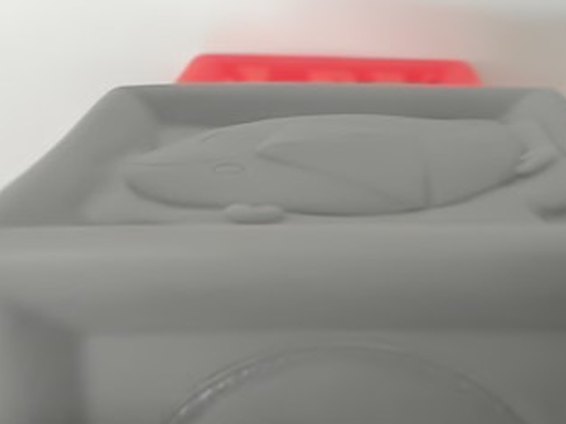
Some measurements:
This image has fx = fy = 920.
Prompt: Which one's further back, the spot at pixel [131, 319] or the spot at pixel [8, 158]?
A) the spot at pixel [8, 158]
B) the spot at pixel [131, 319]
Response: A

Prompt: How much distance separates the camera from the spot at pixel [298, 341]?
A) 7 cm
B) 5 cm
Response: A

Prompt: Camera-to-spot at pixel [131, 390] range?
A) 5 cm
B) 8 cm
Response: B

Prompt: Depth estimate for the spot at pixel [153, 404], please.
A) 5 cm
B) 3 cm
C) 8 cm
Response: C

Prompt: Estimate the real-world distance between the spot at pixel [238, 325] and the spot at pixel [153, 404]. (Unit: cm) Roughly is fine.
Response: 1 cm

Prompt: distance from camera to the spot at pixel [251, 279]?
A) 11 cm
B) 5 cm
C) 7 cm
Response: C

